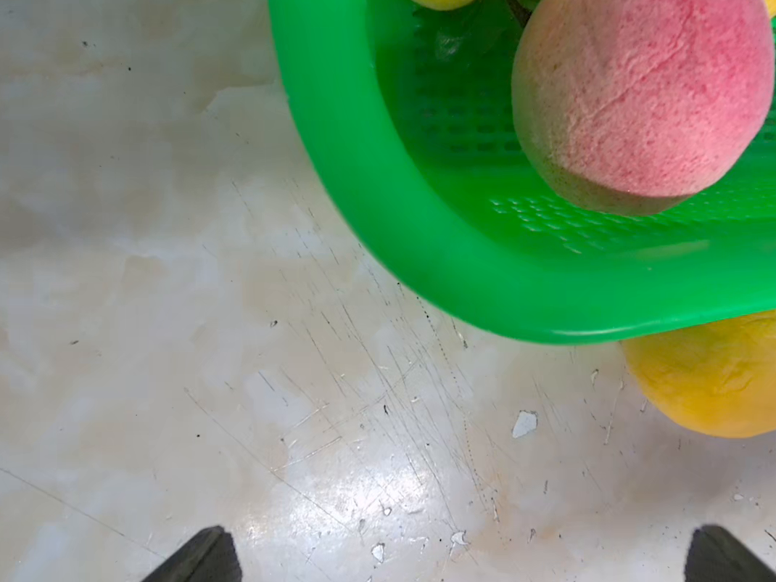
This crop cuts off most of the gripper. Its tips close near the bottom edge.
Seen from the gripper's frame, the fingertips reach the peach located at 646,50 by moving 2 inches right, 3 inches up and 2 inches forward.
